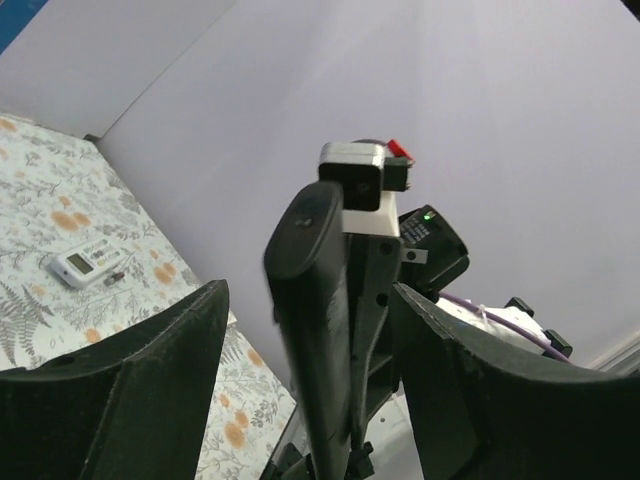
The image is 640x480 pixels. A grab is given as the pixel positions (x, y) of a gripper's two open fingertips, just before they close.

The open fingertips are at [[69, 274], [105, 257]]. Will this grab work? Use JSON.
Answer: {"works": false, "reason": "too_narrow"}

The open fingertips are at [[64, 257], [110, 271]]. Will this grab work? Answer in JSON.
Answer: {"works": false, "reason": "too_narrow"}

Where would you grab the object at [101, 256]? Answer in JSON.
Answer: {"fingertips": [[69, 246], [107, 282]]}

